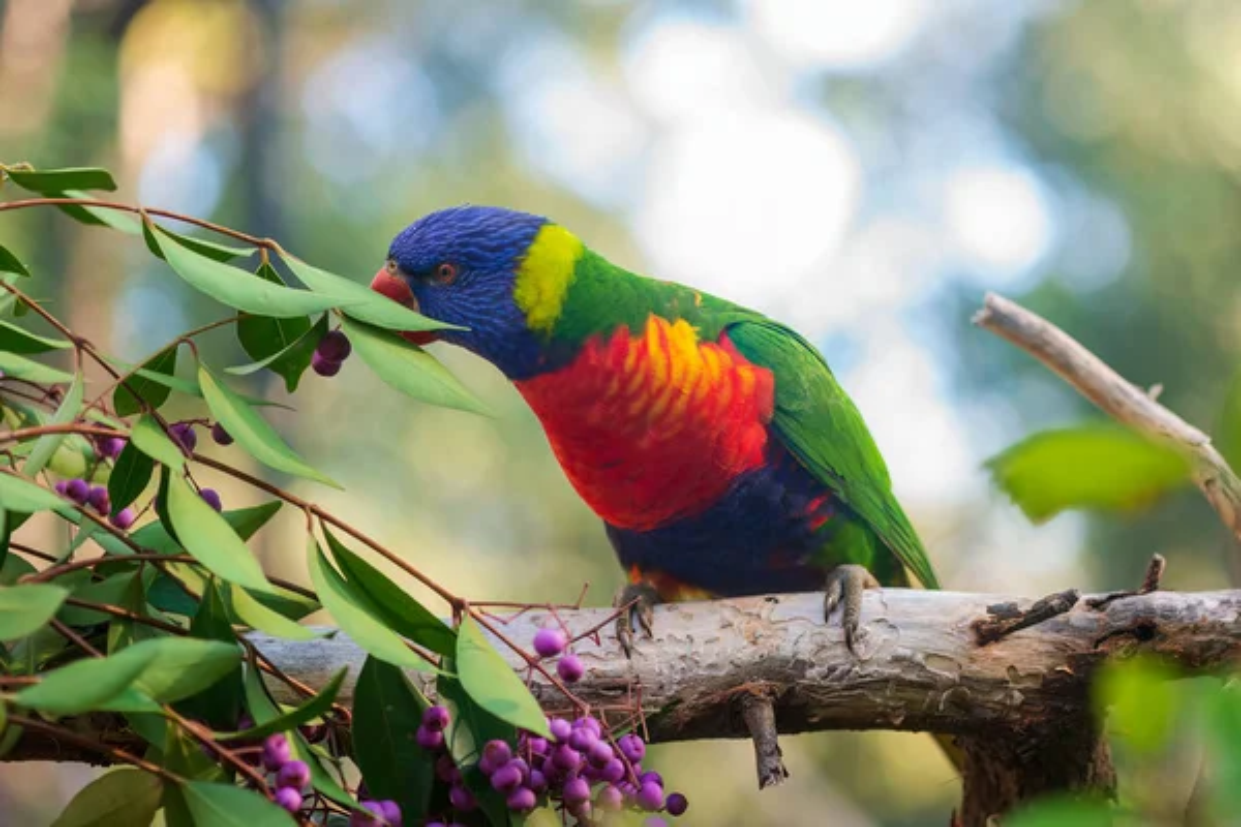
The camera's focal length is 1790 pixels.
What distance separates the rainbow lorikeet from the camera? (in cm) Roughly is fine.
Answer: 57 cm
Checking: how far is the spot at x=516, y=255 from my camera right now? (in cm) Roughly is fine.
Answer: 57 cm
depth from camera for the spot at x=691, y=317
(in cm) Roughly is fine.
Answer: 59 cm
If I'm looking through this camera, how far away is the spot at x=741, y=373? (in cm) Roughly is fine.
Answer: 58 cm
